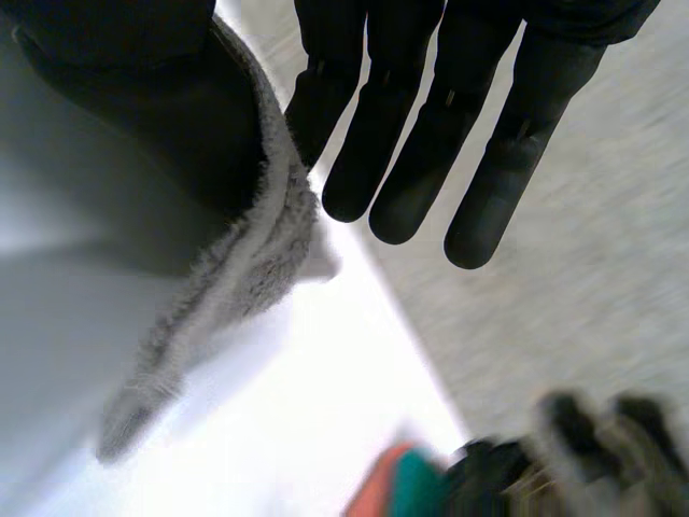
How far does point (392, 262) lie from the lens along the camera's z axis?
0.59 meters

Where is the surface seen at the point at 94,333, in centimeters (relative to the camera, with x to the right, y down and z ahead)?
(-11.0, 3.5, 18.7)

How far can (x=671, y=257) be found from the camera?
48.4 cm

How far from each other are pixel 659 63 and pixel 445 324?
387 mm

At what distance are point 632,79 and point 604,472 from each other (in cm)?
44.4

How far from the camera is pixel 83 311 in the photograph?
0.19 meters

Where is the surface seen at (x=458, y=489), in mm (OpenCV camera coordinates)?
(73, 145, 261)

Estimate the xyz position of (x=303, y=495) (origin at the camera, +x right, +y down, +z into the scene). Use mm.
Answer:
(-22, 143, 251)

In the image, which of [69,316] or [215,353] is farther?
[215,353]

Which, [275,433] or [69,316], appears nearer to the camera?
[69,316]

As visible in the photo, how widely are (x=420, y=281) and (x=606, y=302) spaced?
0.744 feet

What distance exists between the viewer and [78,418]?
165mm

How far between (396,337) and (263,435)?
1.035ft

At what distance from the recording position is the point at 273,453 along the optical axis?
24.7cm

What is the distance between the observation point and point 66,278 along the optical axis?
188 millimetres

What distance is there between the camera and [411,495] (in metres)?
0.26

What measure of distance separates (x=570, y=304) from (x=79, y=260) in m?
0.53

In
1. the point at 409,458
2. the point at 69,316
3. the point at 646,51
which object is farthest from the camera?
the point at 646,51

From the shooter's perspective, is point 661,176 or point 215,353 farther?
point 661,176

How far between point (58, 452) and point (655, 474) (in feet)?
0.85

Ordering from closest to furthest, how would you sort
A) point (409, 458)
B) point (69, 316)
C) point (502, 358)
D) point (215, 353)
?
point (69, 316) < point (215, 353) < point (409, 458) < point (502, 358)

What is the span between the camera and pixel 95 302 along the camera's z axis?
19.4 centimetres

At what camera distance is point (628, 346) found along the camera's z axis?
0.51m
